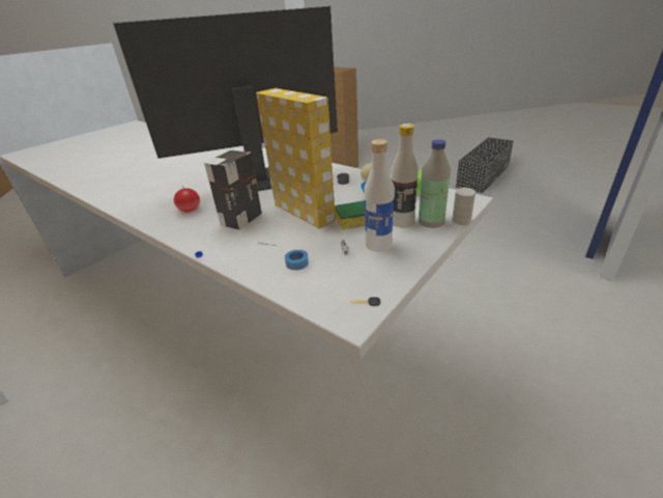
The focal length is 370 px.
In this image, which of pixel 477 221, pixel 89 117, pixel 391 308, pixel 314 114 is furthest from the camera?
pixel 89 117

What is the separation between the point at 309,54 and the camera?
1.037 meters

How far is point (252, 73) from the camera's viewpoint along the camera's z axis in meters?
1.022

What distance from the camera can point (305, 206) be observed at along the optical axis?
91.4cm

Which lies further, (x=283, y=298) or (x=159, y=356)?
(x=159, y=356)

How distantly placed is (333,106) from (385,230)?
0.536m

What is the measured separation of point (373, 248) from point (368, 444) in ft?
2.188

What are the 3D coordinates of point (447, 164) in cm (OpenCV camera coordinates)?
(25.0, -18.3, 80.6)

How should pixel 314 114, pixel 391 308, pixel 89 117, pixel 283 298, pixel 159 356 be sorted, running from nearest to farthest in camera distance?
pixel 391 308
pixel 283 298
pixel 314 114
pixel 159 356
pixel 89 117

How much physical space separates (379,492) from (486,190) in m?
2.046

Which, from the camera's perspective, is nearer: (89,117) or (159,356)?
(159,356)

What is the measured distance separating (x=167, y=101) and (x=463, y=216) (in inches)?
32.45

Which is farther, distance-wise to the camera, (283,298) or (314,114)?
(314,114)

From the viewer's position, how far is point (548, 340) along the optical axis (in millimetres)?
1406

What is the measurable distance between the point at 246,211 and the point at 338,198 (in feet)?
0.858

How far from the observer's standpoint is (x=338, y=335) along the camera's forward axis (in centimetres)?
61.4

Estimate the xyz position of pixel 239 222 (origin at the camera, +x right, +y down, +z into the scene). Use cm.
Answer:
(-22.7, -6.5, 92.2)

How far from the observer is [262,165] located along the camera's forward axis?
1.135 m

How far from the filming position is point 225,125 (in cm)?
107.1

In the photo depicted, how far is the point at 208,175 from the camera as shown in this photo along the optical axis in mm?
878

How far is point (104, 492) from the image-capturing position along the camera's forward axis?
1056 millimetres

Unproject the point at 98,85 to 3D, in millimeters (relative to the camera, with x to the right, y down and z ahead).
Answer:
(-1142, -801, 1829)

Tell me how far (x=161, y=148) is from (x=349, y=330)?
0.793 meters
